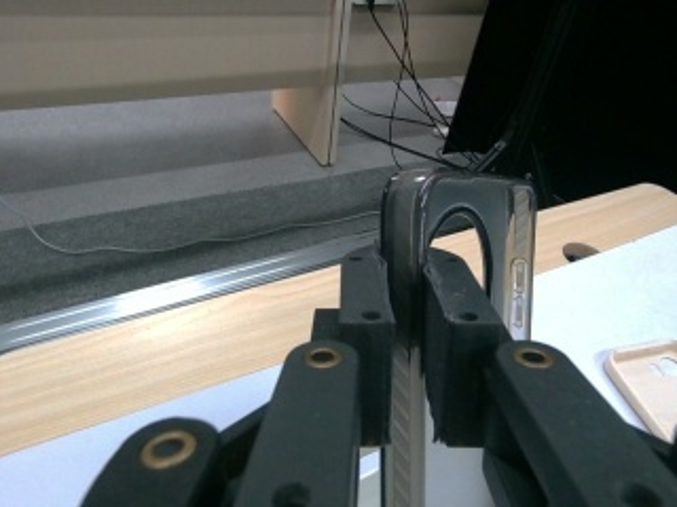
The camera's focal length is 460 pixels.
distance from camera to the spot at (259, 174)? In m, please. The depth is 1.760 metres.
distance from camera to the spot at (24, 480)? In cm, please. About 26.1 centimetres.
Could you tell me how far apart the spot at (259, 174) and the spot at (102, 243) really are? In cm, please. ~60.4 centimetres
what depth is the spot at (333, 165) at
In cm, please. I'd estimate 185.5 centimetres.
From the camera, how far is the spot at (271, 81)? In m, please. 1.550 metres, roughly.
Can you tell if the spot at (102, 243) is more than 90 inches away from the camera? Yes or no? no
